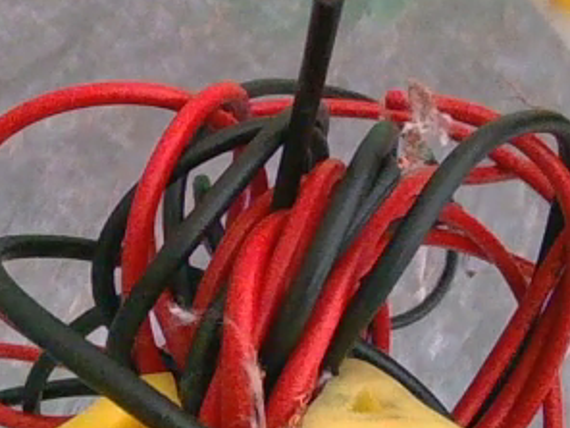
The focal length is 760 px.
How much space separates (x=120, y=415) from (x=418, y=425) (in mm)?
31

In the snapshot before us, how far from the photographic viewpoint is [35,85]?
0.950 ft

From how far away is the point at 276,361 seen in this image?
0.086m

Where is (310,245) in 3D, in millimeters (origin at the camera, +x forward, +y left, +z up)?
(90, -3, -4)

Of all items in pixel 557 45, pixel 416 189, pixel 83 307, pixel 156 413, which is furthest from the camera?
pixel 557 45

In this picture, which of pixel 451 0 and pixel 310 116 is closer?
pixel 310 116

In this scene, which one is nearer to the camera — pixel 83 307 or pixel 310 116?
pixel 310 116

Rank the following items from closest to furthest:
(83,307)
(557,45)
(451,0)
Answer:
(83,307) → (451,0) → (557,45)

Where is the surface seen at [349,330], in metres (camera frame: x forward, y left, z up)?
(0.091, -0.007, -0.013)

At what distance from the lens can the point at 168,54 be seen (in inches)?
13.41

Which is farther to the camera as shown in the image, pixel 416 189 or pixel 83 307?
pixel 83 307

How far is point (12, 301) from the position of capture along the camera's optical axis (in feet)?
0.250

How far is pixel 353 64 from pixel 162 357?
0.344 m

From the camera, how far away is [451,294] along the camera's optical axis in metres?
0.376

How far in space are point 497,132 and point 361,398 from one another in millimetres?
38

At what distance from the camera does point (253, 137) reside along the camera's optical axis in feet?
0.347

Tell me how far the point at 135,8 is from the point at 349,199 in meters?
0.278

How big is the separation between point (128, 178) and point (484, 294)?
0.195 meters

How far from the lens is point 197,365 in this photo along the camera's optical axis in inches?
3.43

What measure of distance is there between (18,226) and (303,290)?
19.5 centimetres

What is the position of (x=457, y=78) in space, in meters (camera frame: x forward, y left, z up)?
(0.481, -0.109, 0.087)

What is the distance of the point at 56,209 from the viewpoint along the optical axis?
0.885ft

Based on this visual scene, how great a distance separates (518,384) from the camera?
12.9 cm
